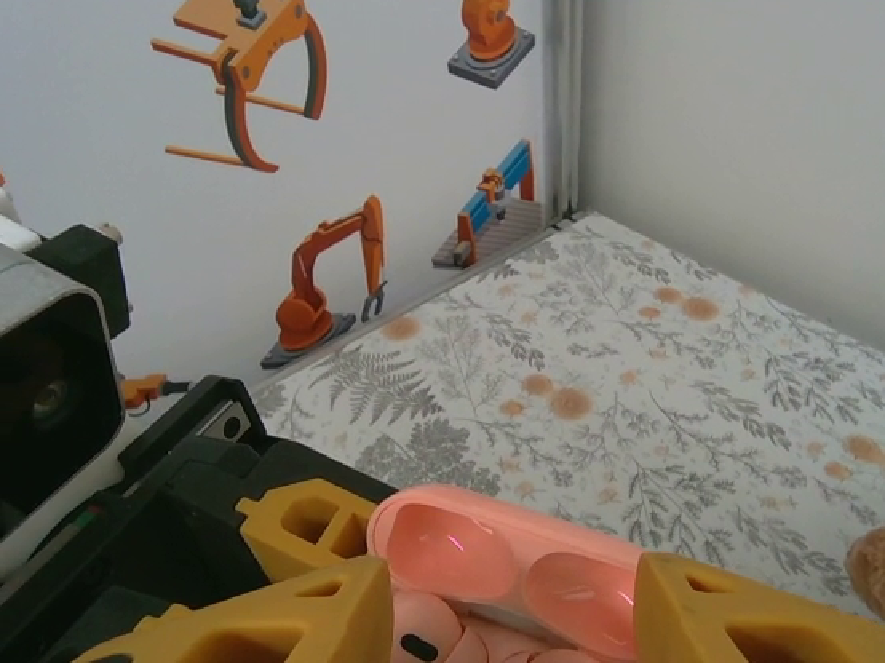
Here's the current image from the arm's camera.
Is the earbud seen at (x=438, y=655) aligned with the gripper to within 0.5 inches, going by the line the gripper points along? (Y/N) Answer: N
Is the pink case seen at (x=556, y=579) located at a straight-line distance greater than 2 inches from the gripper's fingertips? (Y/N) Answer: N
